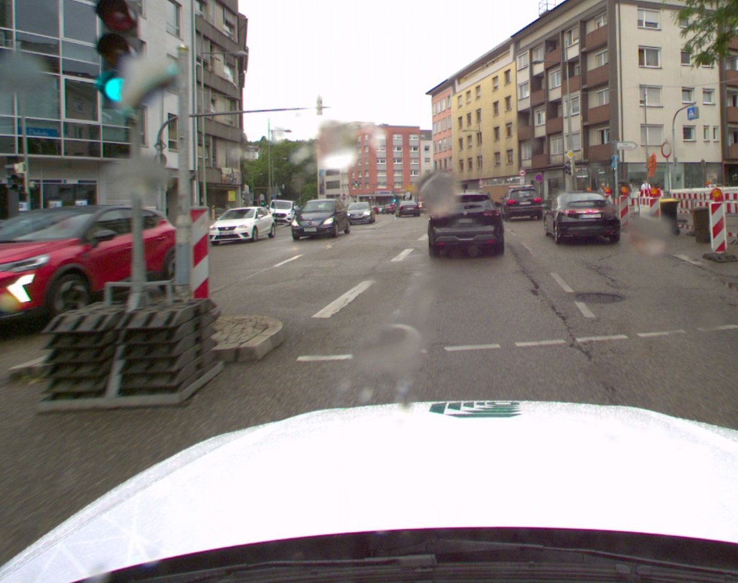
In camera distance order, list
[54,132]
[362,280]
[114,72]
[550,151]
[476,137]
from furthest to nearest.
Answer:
[476,137]
[550,151]
[54,132]
[362,280]
[114,72]

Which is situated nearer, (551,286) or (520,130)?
(551,286)

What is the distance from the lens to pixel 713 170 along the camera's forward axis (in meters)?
38.2

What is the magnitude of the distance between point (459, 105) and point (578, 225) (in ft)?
195

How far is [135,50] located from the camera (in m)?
4.35

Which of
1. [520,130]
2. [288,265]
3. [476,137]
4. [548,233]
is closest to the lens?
[288,265]

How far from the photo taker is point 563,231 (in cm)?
1382

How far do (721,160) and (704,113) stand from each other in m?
3.98

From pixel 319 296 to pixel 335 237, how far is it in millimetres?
13958

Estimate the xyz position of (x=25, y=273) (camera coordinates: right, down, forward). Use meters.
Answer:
(-4.00, -0.28, 7.55)

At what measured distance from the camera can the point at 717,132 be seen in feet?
125

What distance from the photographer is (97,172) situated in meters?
24.5

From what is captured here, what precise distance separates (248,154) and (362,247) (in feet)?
35.2

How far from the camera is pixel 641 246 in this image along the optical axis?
13.0m

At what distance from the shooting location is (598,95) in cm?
3858

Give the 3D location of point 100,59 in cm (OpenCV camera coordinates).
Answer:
(-194, -171, 427)

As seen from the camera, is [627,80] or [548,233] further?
[627,80]

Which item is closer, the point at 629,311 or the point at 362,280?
the point at 629,311

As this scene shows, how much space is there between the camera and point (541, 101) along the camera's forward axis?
4595 centimetres

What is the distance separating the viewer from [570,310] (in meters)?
6.89

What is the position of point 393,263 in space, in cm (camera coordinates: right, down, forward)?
(65, -62, 1247)

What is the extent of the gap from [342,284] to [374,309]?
233cm

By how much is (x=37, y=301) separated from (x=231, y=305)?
252cm
